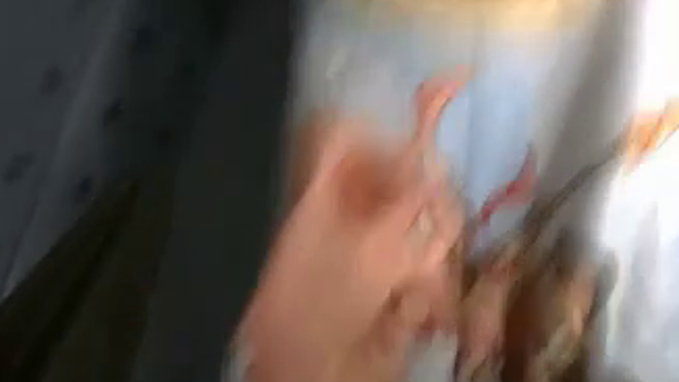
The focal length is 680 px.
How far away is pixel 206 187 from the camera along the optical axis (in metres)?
0.242

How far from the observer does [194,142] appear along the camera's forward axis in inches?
9.76

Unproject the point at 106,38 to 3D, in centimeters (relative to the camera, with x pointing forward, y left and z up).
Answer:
(20.9, 6.9, 4.5)

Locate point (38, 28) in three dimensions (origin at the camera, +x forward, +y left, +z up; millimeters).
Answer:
(190, 81, 44)

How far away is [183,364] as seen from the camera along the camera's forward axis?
0.758ft

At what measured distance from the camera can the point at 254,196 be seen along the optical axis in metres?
0.235

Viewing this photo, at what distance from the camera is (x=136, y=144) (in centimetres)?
22.9

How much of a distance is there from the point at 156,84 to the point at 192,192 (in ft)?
0.129

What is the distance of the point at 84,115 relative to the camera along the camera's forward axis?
0.687ft

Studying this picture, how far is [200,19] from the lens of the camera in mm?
239

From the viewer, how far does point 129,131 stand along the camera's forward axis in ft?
0.740

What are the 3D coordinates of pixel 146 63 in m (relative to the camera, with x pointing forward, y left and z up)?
(0.224, 0.062, 0.041)

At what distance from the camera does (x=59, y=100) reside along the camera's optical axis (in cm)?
20.1
